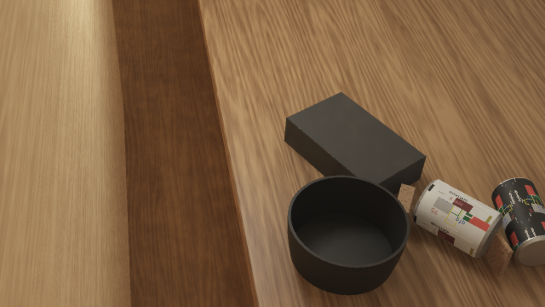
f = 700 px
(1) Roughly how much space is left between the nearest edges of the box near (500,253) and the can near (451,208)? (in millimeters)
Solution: 5
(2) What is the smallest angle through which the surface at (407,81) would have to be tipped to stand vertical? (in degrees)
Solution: 90
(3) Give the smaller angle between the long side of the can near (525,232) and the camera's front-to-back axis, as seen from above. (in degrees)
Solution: 7
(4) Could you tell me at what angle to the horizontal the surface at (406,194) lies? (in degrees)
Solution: 0
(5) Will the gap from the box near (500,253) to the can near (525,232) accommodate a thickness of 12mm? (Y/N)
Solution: Y.
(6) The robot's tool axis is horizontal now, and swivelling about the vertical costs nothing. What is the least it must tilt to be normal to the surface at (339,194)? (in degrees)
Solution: 6
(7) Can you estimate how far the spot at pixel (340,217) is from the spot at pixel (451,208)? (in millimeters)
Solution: 166
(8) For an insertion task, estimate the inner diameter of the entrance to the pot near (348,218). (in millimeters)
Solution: 161
